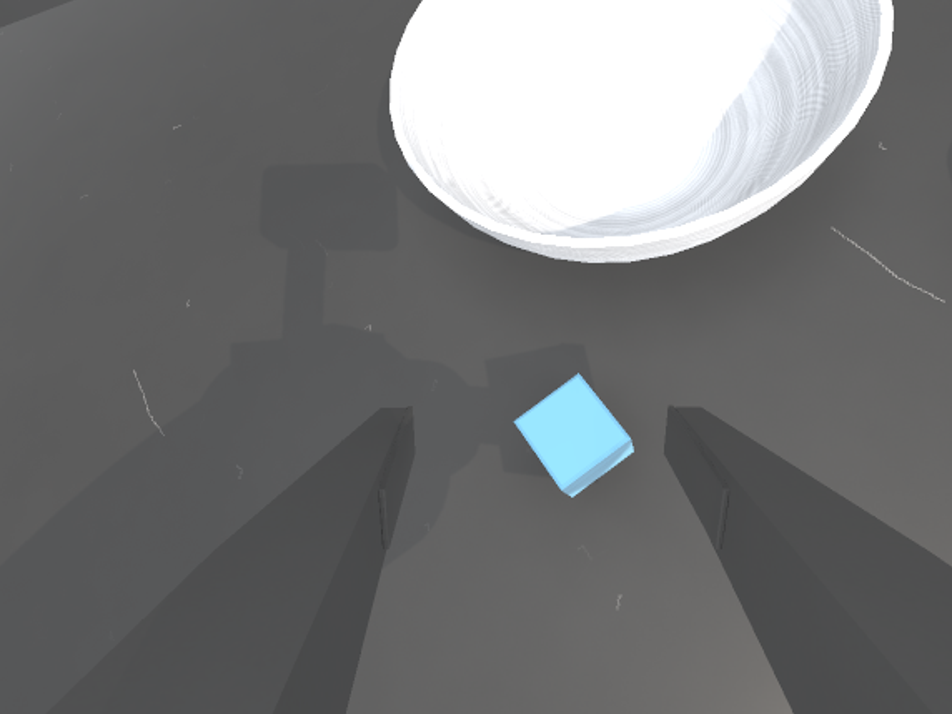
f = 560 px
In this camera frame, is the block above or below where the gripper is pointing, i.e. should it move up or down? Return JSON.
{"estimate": "down"}
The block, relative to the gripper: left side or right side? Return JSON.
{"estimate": "right"}
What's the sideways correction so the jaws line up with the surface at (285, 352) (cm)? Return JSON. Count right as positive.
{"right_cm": -10.5}
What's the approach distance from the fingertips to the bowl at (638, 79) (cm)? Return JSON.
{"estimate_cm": 14.1}
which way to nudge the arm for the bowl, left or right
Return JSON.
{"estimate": "right"}
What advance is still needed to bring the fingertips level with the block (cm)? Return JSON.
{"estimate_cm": 2.9}
